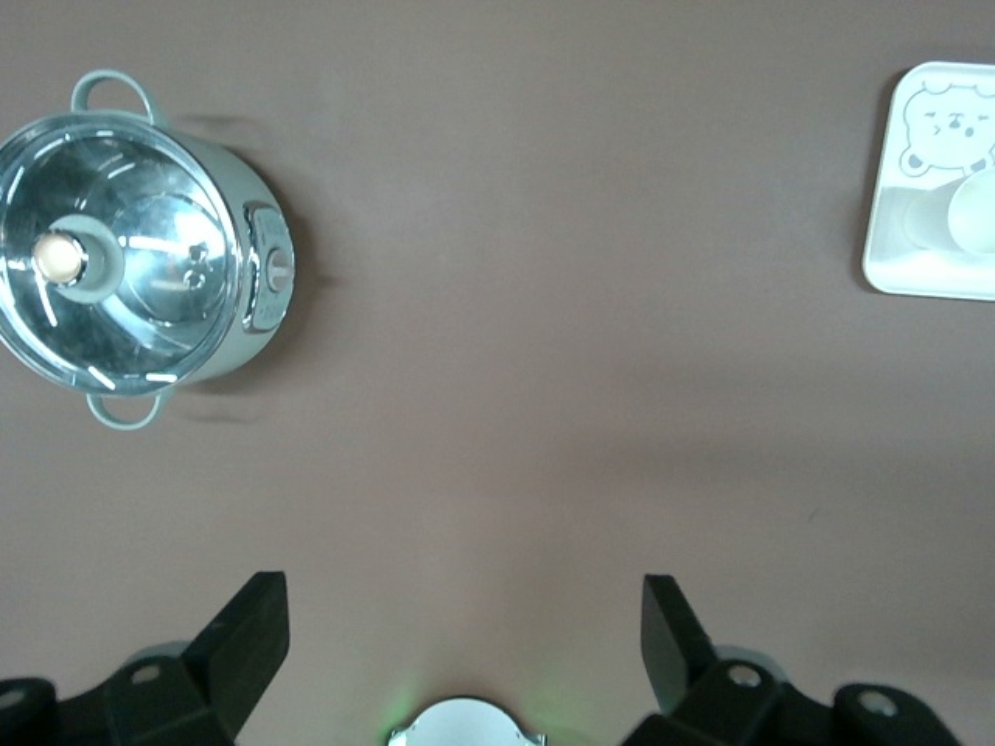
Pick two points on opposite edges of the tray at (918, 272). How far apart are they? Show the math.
Actual size ≈ 22.5 cm
Edge pixels: (928, 62), (928, 296)
Size in the image = 296 - 62 = 234 px
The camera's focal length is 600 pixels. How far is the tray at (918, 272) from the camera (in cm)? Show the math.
Distance from the camera = focal length · actual size / size in the image = 600 · 22.5 / 234 = 57.7 cm
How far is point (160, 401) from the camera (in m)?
0.552
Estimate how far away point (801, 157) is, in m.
0.605
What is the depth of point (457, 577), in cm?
69.8
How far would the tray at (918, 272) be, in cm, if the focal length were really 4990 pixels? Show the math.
Distance from the camera = focal length · actual size / size in the image = 4990 · 22.5 / 234 = 479.8 cm
